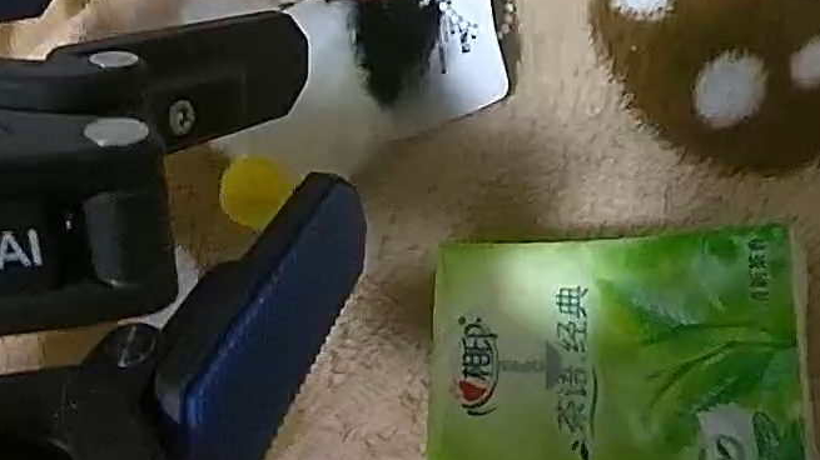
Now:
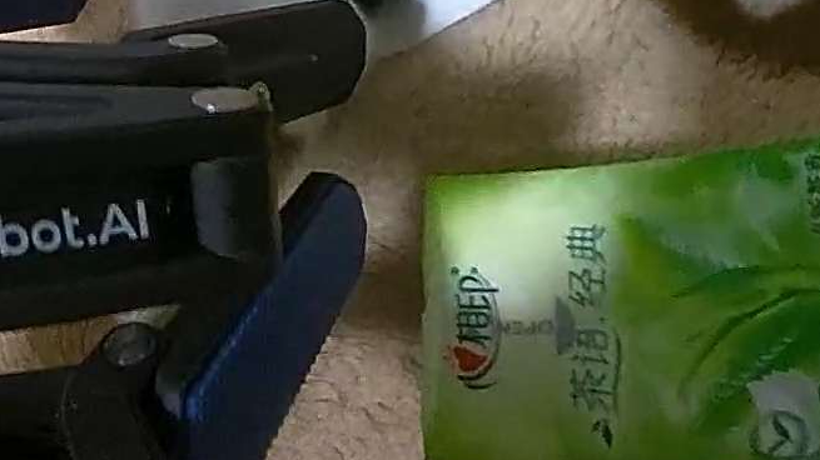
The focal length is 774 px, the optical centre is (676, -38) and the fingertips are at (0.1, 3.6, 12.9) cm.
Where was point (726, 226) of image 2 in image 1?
[683, 291]
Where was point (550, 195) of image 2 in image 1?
[540, 262]
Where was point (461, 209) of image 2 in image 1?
[467, 270]
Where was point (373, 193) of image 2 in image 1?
[388, 252]
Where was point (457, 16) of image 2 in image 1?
[464, 111]
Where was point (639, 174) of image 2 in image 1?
[613, 248]
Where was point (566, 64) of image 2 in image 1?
[557, 157]
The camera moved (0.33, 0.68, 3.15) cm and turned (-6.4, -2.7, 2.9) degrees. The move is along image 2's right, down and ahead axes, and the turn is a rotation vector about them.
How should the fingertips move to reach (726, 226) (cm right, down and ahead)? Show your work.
Match in image 1: (683, 291)
Lens distortion: too large to triangulate
Depth by eye ≈ 10.5 cm
Right of the camera = (x − centre x) × depth ÷ focal length = (726 − 676) × 10.5 ÷ 774 = 0.7 cm
Down from the camera = (y − centre y) × depth ÷ focal length = (226 − (-38)) × 10.5 ÷ 774 = 3.6 cm
From the fingertips = (right, down, depth) − fingertips = (0.7, 3.6, 10.5) − (0.1, 3.6, 12.9) = (0.6, 0.0, -2.4) cm
Would closing now pinch that exact spot? yes
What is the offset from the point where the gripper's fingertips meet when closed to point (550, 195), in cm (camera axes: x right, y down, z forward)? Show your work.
Match in image 1: (540, 262)
Lens distortion: significant, but it mostly cancels in the depth
Corrected for the turn = (540, 262) rotated by (6.4, 2.7, -2.9) degrees = (594, 170)
Shift in x = 594 − 550 = 44 px
Pixels from centre = 594 − 676 = -82 px
Depth = (focal length × move right − pixels from centre × move ahead) ÷ shift = (774 × 0.33 − (-82) × 3.15) ÷ 44 = (255.42 − (-258.3)) ÷ 44 = 513.72 ÷ 44 = 11.7 cm
Right of the camera ≈ -2.0 cm
Down from the camera ≈ 3.7 cm
From the fingertips = (right, down, depth) − fingertips = (-2.0, 3.7, 11.7) − (0.1, 3.6, 12.9) = (-2.1, 0.1, -1.2) cm
Would closing now pinch that exact spot? maybe
